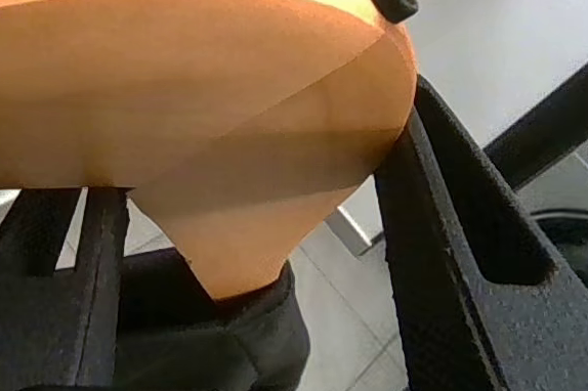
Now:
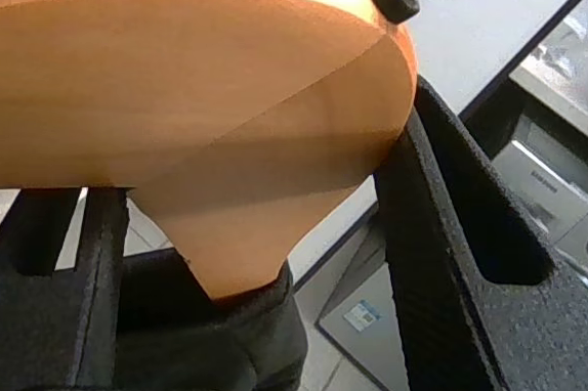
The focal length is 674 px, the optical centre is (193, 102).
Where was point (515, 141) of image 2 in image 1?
out of view
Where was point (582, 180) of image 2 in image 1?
out of view
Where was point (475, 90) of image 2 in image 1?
out of view
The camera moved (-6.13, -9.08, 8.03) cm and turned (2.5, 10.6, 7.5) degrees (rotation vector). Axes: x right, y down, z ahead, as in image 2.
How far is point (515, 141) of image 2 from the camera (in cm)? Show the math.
Match in image 1: out of view, so can't triangulate
Depth by eye ~ 135.7 cm
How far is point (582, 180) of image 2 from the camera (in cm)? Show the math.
Match in image 1: out of view, so can't triangulate
Depth by eye ~ 134.9 cm
